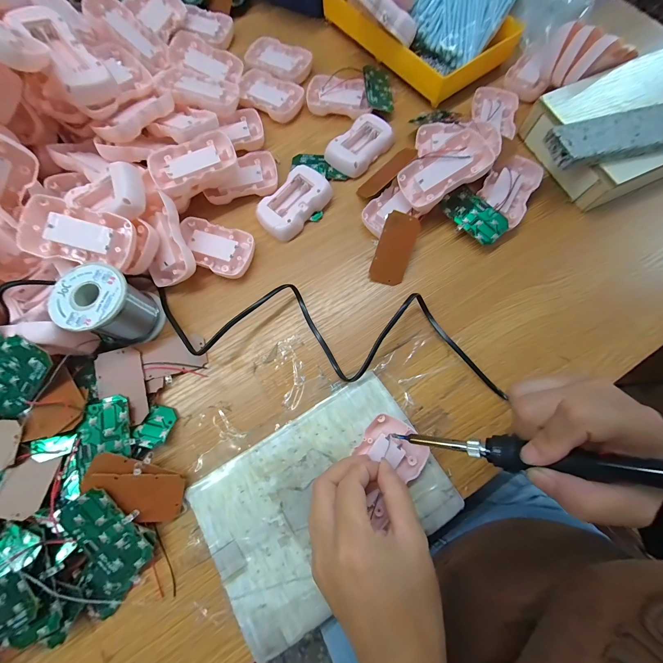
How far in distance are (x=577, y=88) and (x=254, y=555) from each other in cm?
58.3

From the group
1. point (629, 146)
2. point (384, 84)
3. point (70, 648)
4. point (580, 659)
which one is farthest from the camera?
point (384, 84)

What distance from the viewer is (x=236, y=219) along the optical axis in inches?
13.02

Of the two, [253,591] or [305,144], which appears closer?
[253,591]

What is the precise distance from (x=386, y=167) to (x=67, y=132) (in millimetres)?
375

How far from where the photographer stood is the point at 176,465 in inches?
9.97

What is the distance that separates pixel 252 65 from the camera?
1.265ft

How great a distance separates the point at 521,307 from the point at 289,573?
332 mm

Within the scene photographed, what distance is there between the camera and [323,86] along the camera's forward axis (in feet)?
1.216

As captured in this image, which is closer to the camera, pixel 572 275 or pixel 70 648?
pixel 70 648

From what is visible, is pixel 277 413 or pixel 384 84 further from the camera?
pixel 384 84

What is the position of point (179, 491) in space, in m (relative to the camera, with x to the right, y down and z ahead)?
(-0.132, 0.139, 0.245)

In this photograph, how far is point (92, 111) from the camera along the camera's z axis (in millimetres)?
294

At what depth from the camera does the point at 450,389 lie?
0.903 feet

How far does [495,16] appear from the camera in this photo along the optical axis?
0.346 m

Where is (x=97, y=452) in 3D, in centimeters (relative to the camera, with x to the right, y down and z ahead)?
(-19.8, 10.2, 23.8)

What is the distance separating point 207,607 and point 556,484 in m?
0.276

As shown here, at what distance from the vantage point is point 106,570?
22.6 cm

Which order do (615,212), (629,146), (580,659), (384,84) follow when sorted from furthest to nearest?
(384,84) → (615,212) → (629,146) → (580,659)

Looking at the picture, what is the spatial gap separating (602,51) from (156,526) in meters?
0.640

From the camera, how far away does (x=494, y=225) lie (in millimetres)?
306

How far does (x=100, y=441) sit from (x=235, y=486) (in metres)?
0.121

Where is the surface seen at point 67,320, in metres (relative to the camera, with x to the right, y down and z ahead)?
(-0.218, -0.009, 0.233)
